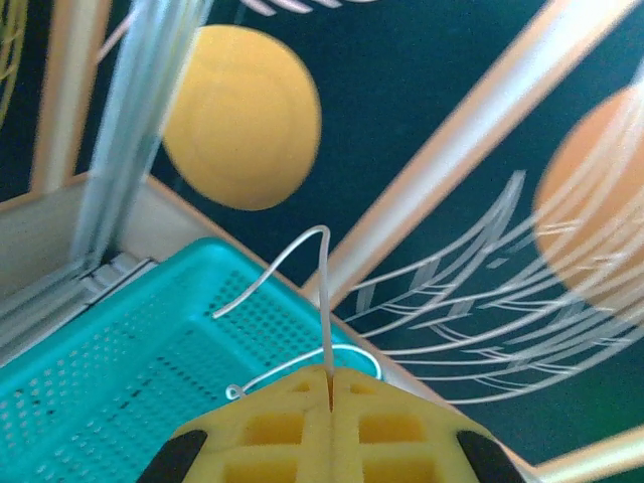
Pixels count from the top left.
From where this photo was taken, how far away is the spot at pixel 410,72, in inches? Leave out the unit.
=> 12.2
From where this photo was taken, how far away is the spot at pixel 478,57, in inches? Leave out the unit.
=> 11.5
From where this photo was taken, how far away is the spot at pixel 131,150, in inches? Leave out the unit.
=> 16.1
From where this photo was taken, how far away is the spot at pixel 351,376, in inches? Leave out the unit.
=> 3.3
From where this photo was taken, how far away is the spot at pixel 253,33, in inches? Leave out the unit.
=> 13.2
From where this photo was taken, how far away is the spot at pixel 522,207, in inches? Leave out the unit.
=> 13.0
